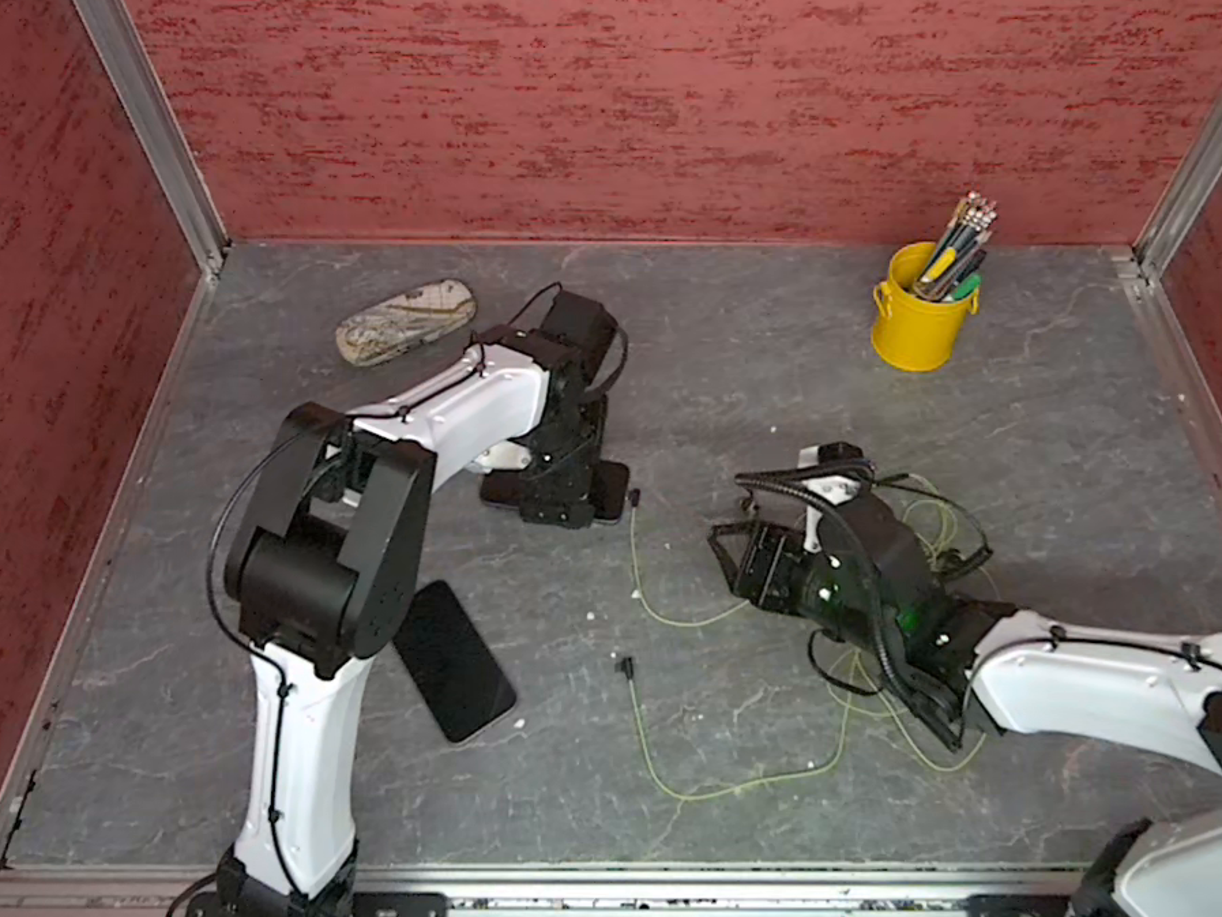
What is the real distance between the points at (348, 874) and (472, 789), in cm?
16.6
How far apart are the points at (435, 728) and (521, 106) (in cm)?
65.0
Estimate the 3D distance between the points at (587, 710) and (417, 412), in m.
0.395
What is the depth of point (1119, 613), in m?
0.941
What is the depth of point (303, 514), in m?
0.606
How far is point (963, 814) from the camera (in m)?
0.827
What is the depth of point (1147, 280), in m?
1.271
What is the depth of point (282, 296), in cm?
119.1
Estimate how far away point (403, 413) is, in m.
0.613
